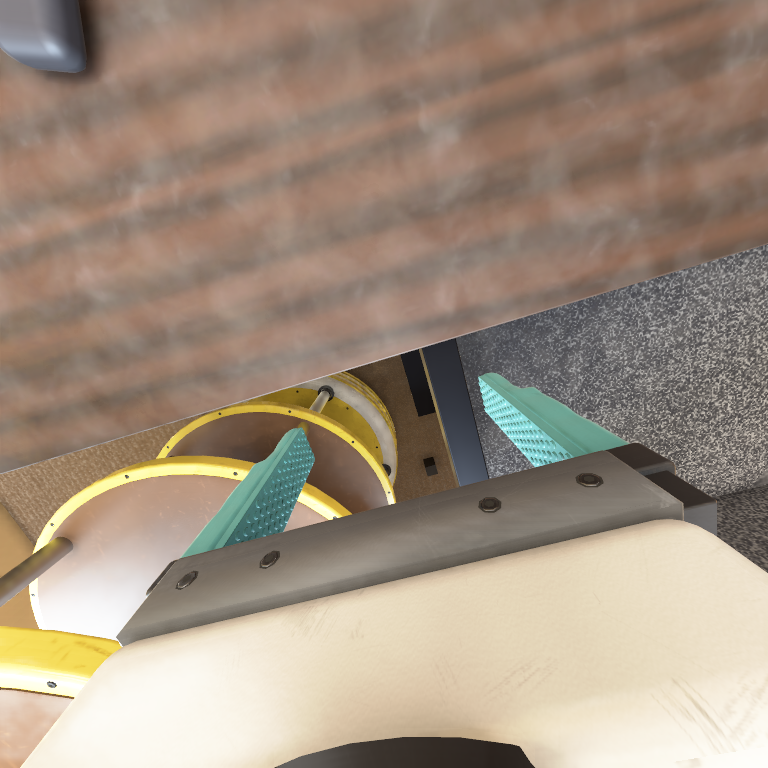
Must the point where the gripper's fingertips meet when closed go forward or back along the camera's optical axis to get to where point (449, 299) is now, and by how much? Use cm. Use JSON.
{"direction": "forward", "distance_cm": 7.2}

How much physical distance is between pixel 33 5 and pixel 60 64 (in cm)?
2.5

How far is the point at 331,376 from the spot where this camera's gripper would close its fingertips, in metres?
0.711

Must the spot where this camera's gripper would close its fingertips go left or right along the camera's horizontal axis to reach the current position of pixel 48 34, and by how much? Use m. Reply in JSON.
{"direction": "left", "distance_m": 0.218}

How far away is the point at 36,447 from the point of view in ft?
0.980

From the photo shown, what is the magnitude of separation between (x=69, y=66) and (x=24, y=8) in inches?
1.00

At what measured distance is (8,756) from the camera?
0.196 metres

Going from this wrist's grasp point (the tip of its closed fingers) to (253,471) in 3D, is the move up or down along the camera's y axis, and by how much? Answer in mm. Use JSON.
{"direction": "down", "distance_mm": 20}

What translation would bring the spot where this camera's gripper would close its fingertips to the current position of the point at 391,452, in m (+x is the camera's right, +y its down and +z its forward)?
(0.017, 0.188, 0.730)

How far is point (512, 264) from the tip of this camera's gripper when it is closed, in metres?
0.171

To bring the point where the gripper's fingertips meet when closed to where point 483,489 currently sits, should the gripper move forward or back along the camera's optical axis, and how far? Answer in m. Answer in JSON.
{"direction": "back", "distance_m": 0.116}

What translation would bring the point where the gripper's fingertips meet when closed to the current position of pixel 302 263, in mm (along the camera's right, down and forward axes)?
(-74, -123, 65)

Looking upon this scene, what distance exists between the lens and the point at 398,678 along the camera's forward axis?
0.039 m

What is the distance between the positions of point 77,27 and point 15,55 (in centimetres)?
4.4

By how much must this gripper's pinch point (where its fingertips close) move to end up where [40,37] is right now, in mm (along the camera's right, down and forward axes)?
(-223, -241, 4)

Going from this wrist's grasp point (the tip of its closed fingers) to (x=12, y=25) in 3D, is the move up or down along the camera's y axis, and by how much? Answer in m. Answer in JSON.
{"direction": "up", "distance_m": 0.245}

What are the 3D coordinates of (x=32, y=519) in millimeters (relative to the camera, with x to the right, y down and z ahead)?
(-1446, 557, 1227)

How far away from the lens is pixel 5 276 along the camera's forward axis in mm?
255

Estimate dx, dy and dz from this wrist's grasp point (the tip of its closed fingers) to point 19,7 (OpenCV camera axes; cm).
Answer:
(-23.0, -25.3, -0.1)

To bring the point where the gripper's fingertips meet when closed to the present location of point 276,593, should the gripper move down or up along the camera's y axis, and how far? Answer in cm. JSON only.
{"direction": "down", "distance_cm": 1.9}
